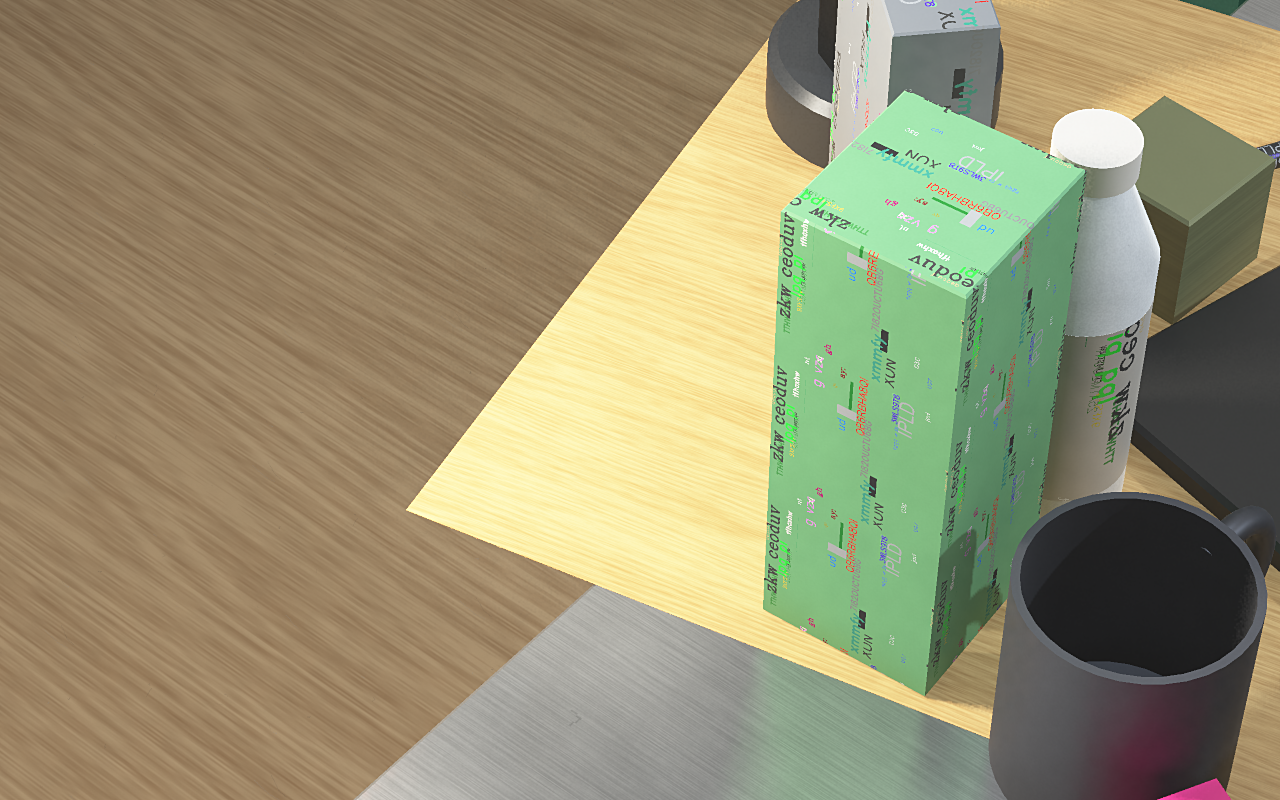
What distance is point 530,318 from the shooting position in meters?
2.383

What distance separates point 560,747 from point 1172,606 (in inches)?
8.31

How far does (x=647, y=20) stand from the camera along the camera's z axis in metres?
2.635

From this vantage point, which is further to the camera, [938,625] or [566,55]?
[566,55]

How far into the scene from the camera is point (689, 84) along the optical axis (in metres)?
2.577

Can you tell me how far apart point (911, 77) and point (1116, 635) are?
202 millimetres

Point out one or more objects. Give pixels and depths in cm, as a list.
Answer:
- mug (1134,620): 106.2 cm

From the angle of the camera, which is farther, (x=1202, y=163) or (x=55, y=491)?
(x=55, y=491)

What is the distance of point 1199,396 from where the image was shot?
115.8 centimetres

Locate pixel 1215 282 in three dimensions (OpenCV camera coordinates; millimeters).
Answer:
(222, -45, 1209)

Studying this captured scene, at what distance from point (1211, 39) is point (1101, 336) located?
30.6 centimetres

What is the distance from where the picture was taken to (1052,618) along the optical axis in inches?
41.53

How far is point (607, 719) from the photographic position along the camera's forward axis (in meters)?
1.067

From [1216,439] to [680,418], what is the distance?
0.646 ft

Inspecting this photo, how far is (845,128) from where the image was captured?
1.152 meters

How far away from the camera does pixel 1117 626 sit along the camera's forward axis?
3.496ft

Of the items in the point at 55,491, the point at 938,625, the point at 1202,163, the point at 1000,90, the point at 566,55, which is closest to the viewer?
the point at 938,625

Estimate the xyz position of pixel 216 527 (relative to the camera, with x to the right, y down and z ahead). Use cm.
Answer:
(-30.2, 9.1, 223.2)
